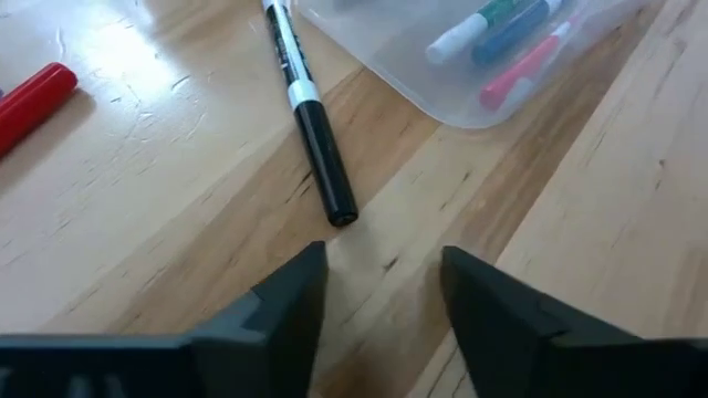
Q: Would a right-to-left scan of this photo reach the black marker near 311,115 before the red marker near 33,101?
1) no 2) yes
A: 2) yes
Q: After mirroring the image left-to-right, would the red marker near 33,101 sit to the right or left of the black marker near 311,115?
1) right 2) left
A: 1) right
